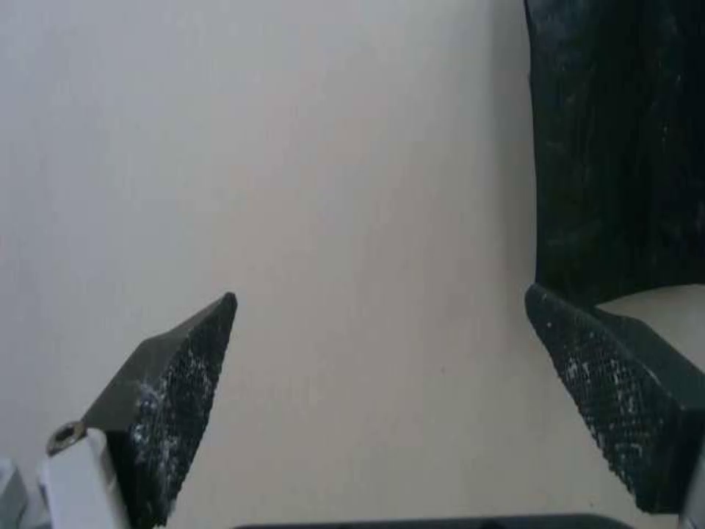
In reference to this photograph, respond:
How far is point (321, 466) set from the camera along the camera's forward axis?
565 millimetres

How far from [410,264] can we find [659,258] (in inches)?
11.59

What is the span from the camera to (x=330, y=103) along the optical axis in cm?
47.2

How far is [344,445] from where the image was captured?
1.813 ft

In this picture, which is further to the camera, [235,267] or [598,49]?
[235,267]

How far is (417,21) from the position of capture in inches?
17.38

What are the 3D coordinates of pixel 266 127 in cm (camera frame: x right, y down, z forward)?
(-11.6, -14.5, 48.8)

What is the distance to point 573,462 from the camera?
503 mm

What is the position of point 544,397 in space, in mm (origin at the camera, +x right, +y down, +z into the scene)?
(268, 135, 496)

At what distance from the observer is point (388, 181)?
0.478 m

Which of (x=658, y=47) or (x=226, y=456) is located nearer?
(x=658, y=47)

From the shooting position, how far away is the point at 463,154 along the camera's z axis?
18.07 inches

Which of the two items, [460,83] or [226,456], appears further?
[226,456]

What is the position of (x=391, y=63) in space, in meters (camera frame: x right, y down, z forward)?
(0.050, -0.196, 0.453)

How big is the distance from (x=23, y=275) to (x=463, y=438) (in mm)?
731

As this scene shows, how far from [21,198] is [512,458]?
81.2 centimetres

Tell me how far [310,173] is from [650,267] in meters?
0.431

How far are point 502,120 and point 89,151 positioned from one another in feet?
1.937

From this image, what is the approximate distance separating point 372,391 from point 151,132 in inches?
16.89

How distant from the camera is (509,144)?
1.476 feet

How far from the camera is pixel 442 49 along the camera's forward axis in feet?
1.452
